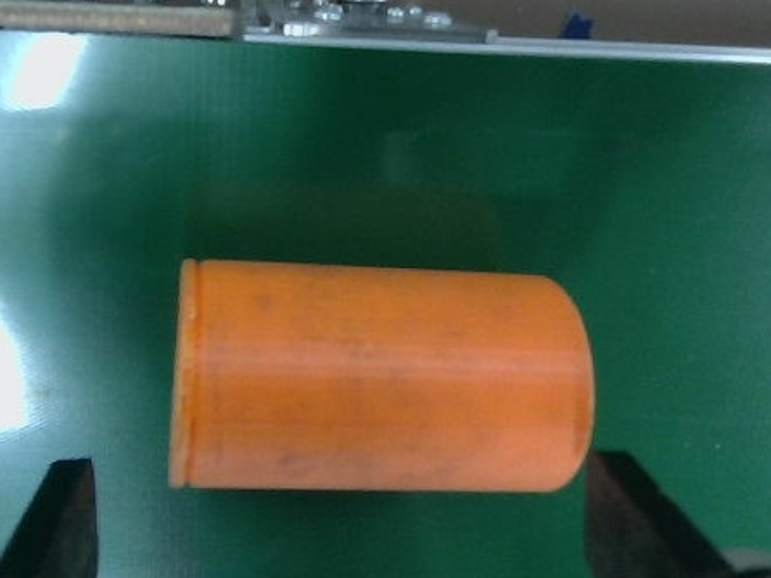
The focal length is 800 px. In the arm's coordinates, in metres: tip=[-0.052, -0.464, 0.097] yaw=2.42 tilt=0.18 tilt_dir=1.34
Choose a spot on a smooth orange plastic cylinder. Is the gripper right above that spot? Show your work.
Smooth orange plastic cylinder: pixel (325, 376)
Where the gripper would land: (333, 472)
Gap right in the picture: about -0.001 m
Gap up in the picture: about 0.021 m
Picture right, in the arm's axes = (cos(yaw), sin(yaw)) = (cos(2.42), sin(2.42)) = (-0.751, 0.661)
Picture up, in the arm's axes = (-sin(yaw), cos(yaw)) = (-0.661, -0.751)
Move = gap right * picture right + gap up * picture up = -0.001 * (-0.751, 0.661) + 0.021 * (-0.661, -0.751) = (-0.013, -0.016) m
New position = tip + move = (-0.052, -0.464) + (-0.013, -0.016) = (-0.065, -0.480) m
Distance to move = sqrt((-0.013)^2 + (-0.016)^2) = 0.021 m
Lined up (within 0.02 m)? 0.021 >= 0.02, so no
